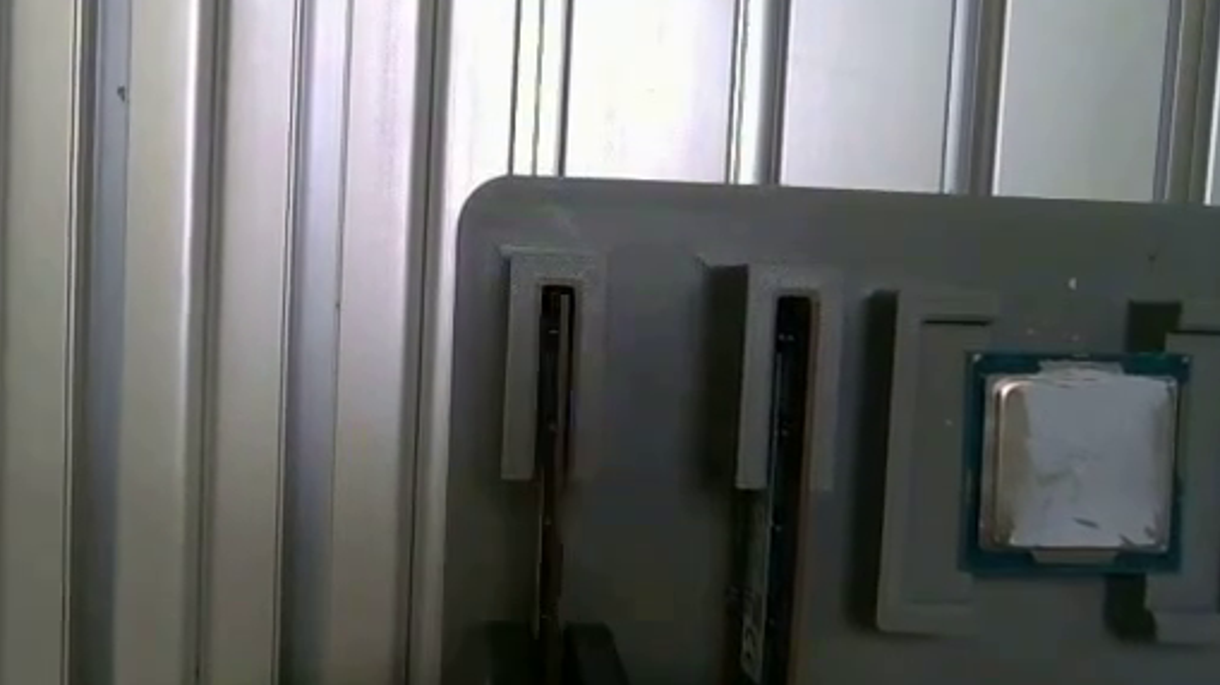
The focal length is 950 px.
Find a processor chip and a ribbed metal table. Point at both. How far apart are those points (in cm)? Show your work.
Processor chip: pixel (1074, 461), depth ≈ 15.5 cm
Ribbed metal table: pixel (77, 257), depth ≈ 17.2 cm
Offset across the image ≈ 17.5 cm
Depth offset = 17.2 - 15.5 = 1.7 cm
Distance = √(offset across the image² + depth offset²) = √(17.5² + 1.7²) = 17.6 cm
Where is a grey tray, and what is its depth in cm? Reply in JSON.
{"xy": [677, 238], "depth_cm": 16.4}
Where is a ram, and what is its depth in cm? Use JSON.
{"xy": [554, 446], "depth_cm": 16.0}
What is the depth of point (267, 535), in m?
0.175
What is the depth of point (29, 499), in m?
0.175
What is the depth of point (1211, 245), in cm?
16.5
